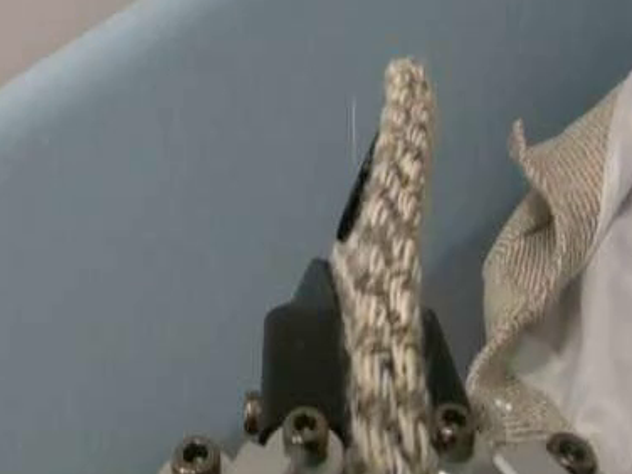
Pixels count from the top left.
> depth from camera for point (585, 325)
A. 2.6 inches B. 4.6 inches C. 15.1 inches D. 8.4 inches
C
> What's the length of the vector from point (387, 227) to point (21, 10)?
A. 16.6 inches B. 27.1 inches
A
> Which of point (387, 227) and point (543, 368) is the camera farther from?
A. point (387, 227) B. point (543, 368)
B
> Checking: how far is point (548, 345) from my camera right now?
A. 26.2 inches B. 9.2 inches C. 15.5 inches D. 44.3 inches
C
